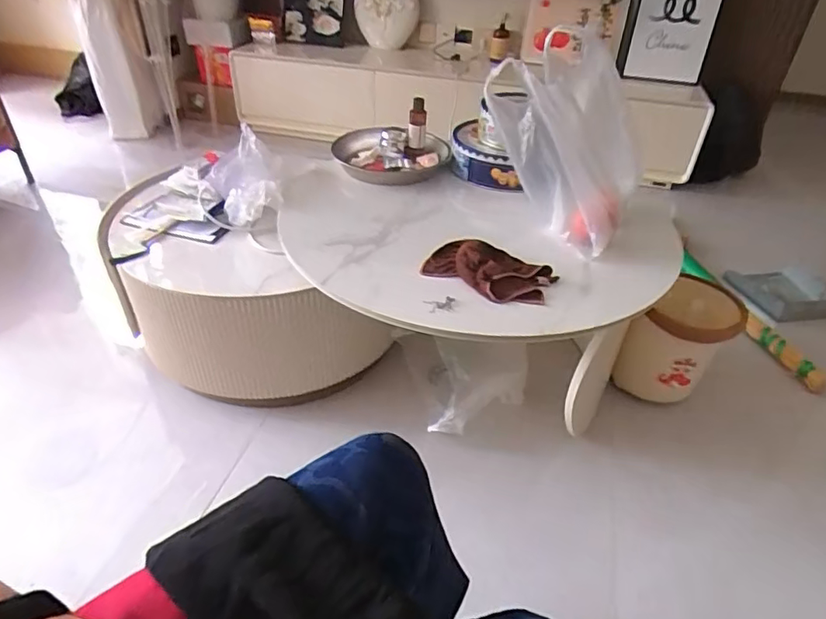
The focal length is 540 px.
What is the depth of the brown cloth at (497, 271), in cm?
91.2
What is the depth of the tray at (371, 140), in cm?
124.8
